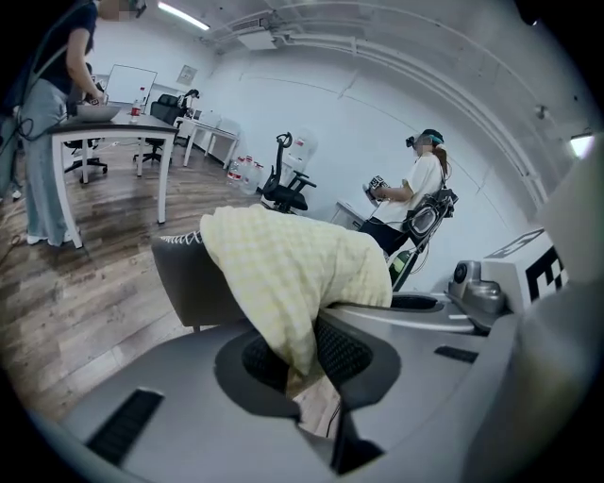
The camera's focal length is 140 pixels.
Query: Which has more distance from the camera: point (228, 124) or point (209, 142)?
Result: Probably point (209, 142).
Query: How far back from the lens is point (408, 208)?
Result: It's 0.69 meters away.
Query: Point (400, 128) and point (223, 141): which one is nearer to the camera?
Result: That would be point (400, 128).
